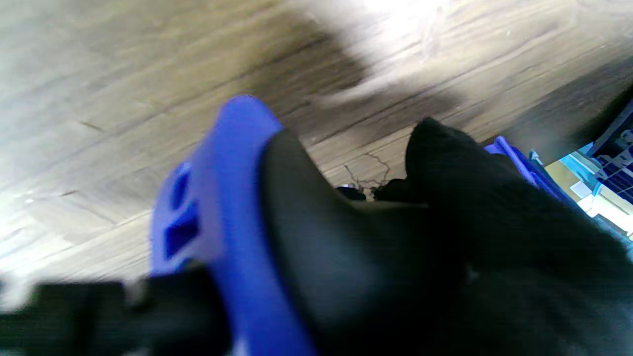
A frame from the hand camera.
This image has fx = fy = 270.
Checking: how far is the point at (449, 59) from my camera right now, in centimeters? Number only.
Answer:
11.8
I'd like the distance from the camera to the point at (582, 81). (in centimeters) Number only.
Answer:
21.4
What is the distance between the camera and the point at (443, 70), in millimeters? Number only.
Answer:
122
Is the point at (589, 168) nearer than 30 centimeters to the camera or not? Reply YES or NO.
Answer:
NO.
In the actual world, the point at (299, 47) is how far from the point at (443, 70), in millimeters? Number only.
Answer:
74
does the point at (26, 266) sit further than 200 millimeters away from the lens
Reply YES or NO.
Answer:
NO.
